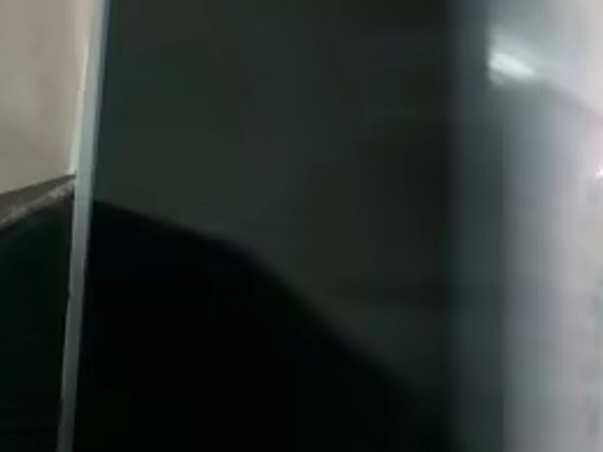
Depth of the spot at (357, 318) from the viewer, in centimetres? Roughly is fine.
Approx. 8 centimetres
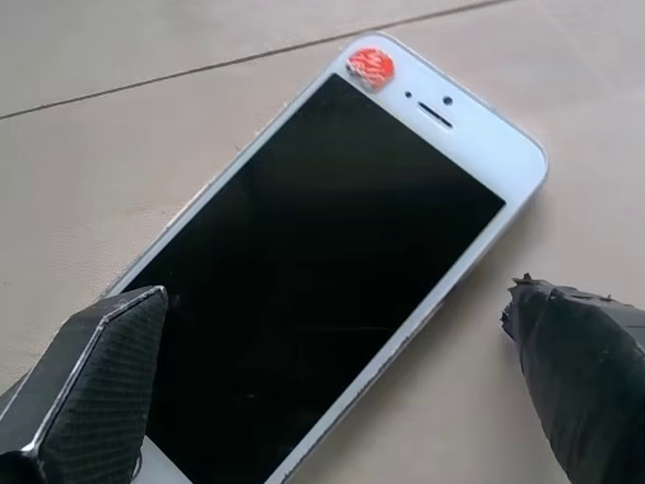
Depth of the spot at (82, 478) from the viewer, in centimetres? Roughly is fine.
Approx. 6 centimetres
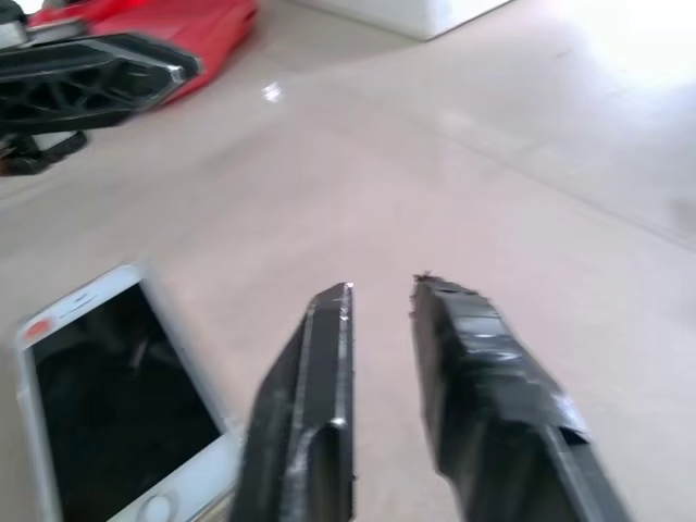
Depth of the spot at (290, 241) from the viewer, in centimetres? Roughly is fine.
Approx. 20 centimetres
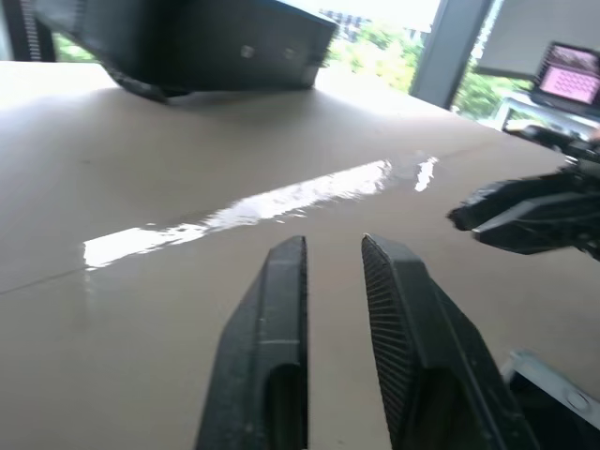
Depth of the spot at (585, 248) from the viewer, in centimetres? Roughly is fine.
Approx. 18 centimetres
